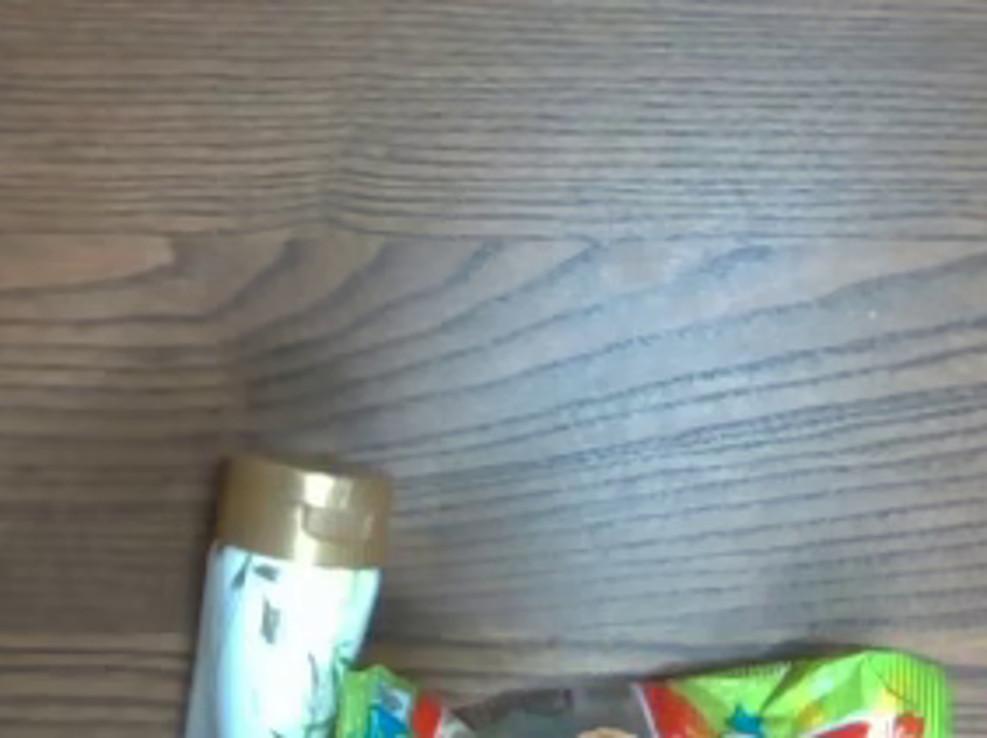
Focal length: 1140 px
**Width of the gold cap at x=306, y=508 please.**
around 27 mm

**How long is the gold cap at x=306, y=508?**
around 45 mm

